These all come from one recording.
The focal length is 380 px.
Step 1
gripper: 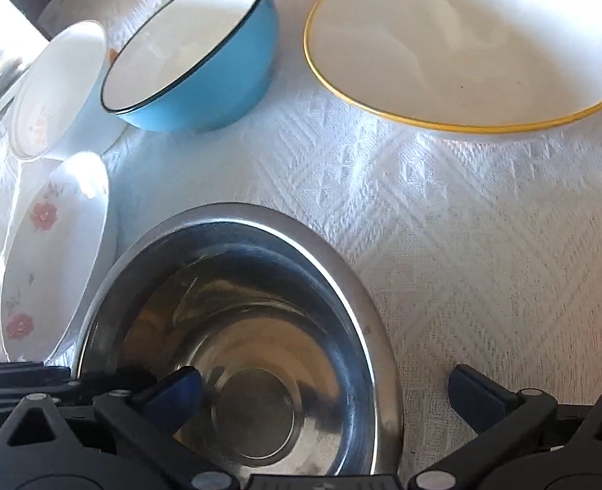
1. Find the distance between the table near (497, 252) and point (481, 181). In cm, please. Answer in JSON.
{"value_cm": 3.7}
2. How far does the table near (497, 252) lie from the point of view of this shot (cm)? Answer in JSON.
{"value_cm": 15.2}
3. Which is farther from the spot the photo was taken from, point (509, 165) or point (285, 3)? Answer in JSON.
{"value": "point (285, 3)"}
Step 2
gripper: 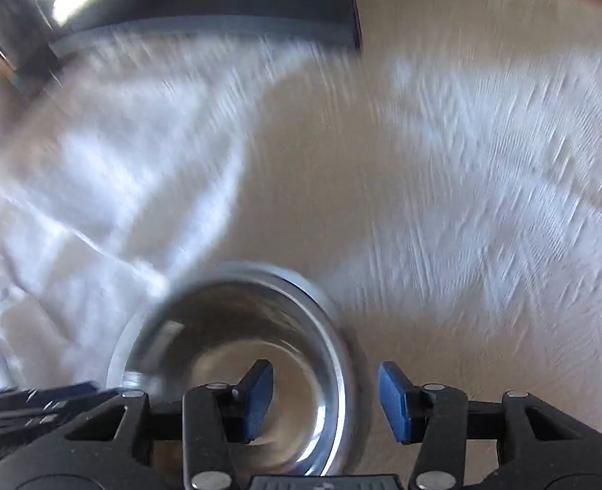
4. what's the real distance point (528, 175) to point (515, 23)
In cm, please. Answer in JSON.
{"value_cm": 13.8}
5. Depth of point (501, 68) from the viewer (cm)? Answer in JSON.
{"value_cm": 25.7}
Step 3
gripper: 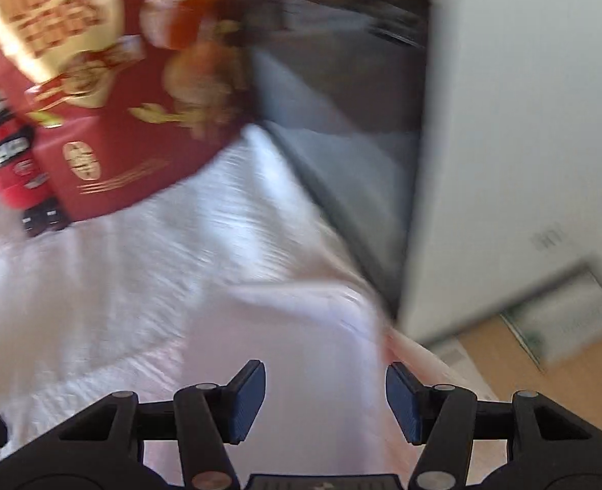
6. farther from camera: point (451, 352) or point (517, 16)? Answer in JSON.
{"value": "point (451, 352)"}
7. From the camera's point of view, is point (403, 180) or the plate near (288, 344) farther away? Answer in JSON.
{"value": "plate near (288, 344)"}
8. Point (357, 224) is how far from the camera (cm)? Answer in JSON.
{"value_cm": 23.9}
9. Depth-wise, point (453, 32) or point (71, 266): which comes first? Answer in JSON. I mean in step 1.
{"value": "point (453, 32)"}
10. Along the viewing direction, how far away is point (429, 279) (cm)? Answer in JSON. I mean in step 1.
{"value_cm": 16.3}
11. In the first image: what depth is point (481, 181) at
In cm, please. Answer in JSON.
{"value_cm": 16.6}
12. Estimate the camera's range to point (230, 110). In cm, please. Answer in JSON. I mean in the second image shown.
{"value_cm": 32.1}
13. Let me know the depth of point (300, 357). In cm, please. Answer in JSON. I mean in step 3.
{"value_cm": 24.0}
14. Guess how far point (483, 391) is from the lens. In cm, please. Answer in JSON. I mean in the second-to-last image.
{"value_cm": 21.9}
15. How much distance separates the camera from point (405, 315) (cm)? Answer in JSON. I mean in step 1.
{"value_cm": 16.2}
